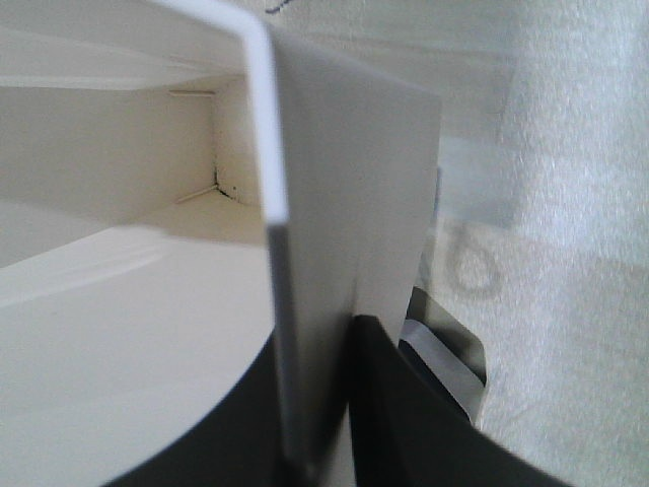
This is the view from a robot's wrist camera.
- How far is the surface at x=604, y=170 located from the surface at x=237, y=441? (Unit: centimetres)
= 76.0
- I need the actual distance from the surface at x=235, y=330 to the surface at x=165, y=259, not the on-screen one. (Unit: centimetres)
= 14.0
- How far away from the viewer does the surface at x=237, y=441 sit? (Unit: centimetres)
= 6.8
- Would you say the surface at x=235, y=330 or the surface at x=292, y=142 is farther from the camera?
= surface at x=235, y=330
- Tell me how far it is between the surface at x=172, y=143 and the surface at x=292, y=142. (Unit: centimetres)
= 46.6
